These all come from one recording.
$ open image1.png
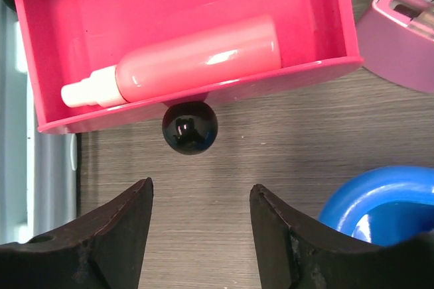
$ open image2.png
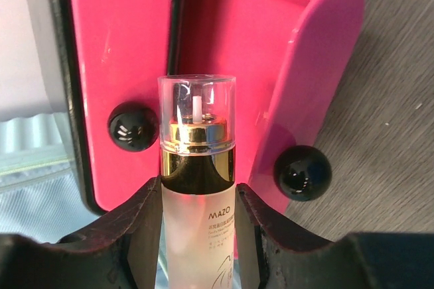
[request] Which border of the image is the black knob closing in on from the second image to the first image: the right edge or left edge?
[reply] left edge
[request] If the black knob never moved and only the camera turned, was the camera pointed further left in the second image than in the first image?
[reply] yes
